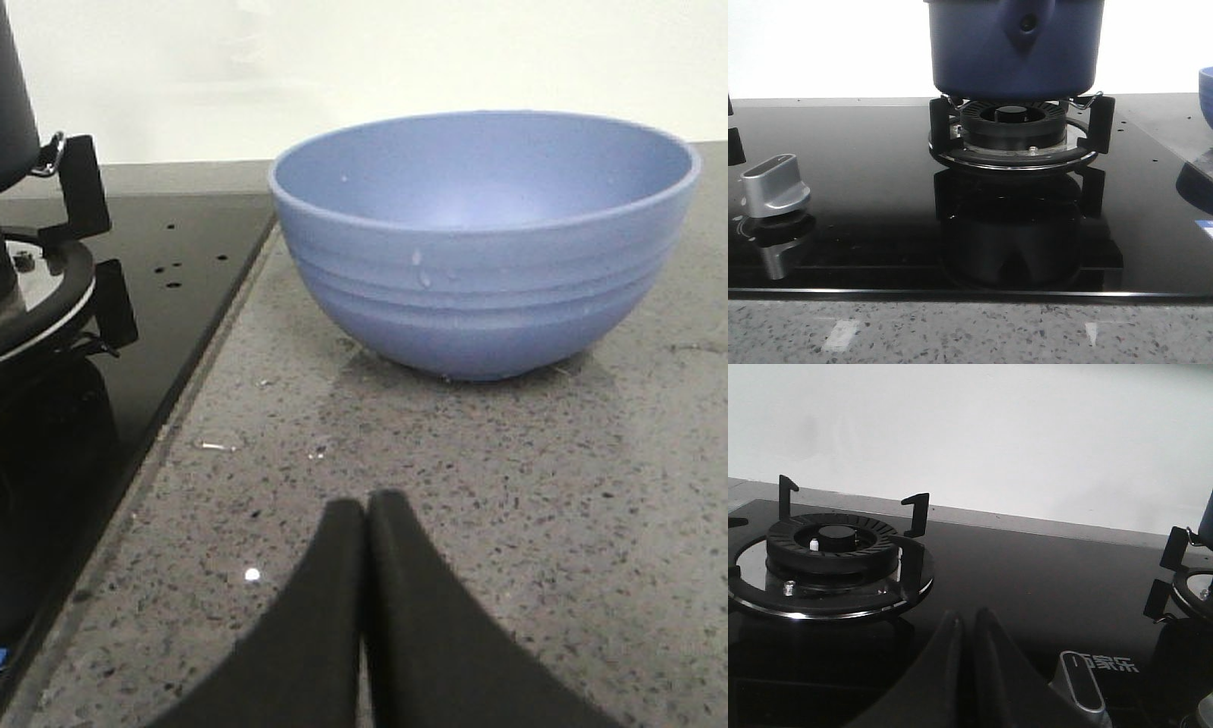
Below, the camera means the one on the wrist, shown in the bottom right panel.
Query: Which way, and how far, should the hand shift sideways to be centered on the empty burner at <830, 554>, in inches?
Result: left by 4 in
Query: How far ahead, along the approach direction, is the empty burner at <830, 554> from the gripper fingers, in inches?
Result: 7 in
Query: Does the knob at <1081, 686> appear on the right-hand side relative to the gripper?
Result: yes
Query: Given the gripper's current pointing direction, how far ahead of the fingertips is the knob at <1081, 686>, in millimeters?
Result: 48 mm
